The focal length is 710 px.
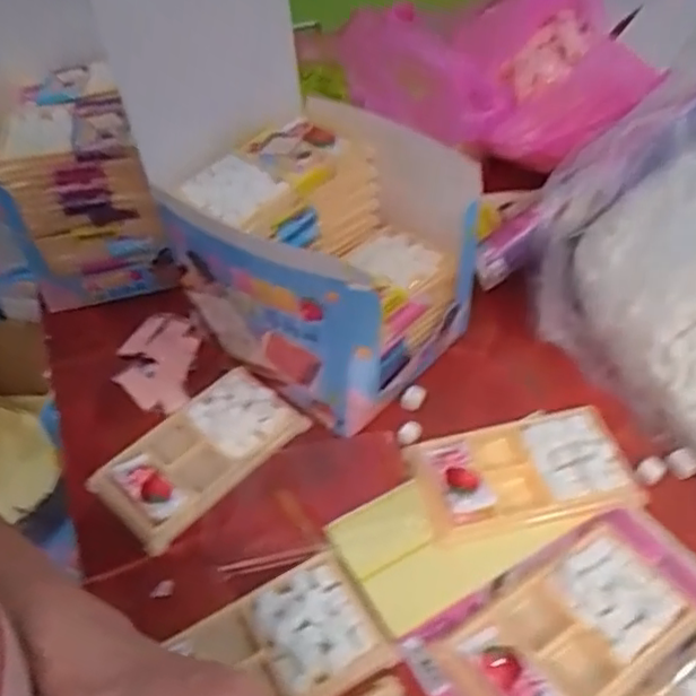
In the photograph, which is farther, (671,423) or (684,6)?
(684,6)

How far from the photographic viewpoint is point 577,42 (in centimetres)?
80.0

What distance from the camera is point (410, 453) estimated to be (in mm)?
492

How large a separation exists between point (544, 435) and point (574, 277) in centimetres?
12.2

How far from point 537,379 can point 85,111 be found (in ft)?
1.35

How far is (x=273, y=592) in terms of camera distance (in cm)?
42.2

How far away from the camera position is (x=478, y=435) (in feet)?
1.61

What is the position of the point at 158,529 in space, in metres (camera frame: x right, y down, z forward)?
(-0.122, 0.117, 0.458)

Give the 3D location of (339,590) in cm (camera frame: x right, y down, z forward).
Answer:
(-0.5, 14.4, 42.4)

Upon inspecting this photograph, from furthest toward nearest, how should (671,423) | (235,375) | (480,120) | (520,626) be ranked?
(480,120) > (235,375) > (671,423) > (520,626)

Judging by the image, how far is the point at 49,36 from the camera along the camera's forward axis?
1.916 ft

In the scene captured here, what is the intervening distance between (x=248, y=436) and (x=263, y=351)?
0.201 ft

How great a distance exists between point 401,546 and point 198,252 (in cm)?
23.6

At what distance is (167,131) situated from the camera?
2.292 feet

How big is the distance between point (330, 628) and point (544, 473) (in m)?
0.17

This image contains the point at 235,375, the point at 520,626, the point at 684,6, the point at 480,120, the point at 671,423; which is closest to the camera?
the point at 520,626

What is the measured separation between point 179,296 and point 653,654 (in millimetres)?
433

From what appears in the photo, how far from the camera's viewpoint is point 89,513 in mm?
482

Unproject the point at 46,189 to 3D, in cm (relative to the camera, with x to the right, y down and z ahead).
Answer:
(-23.1, -12.2, 54.6)

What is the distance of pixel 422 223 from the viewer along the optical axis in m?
0.54

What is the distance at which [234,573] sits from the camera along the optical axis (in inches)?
17.27

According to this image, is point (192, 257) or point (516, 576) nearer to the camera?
point (516, 576)
